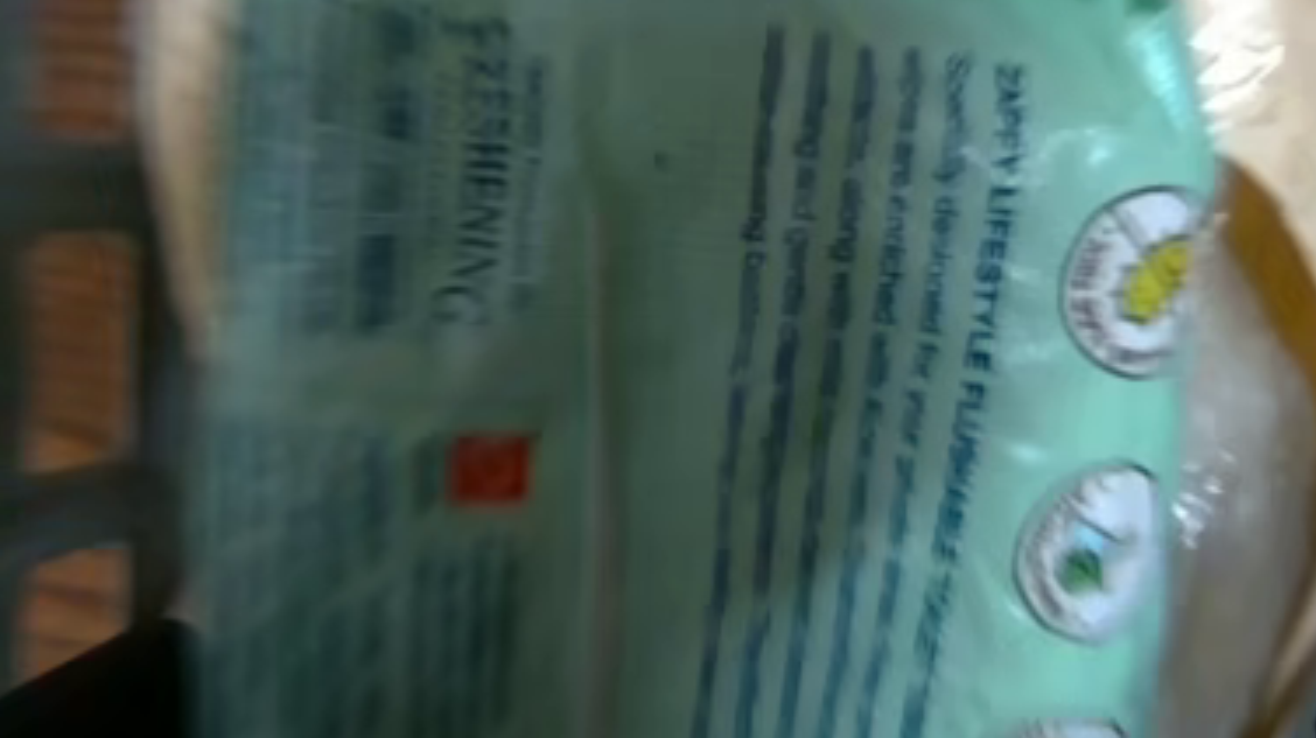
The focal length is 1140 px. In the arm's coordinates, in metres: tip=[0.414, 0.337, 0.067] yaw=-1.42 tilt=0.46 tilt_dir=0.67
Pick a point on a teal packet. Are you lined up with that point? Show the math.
Teal packet: pixel (722, 173)
Spot straight below the gripper: (758, 688)
Error right in the picture ≈ 0.001 m
Error up in the picture ≈ 0.042 m
Picture right, in the arm's axes = (cos(yaw), sin(yaw)) = (cos(-1.42), sin(-1.42)) = (0.150, -0.989)
Picture up, in the arm's axes = (-sin(yaw), cos(yaw)) = (0.989, 0.150)
Move = error right * picture right + error up * picture up = 0.001 * (0.150, -0.989) + 0.042 * (0.989, 0.150) = (0.042, 0.005) m
Goal = tip + move = (0.414, 0.337) + (0.042, 0.005) = (0.456, 0.342) m
Length of the move = sqrt(0.042^2 + 0.005^2) = 0.042 m
Lined up (within 0.02 m)? 0.042 >= 0.02, so no
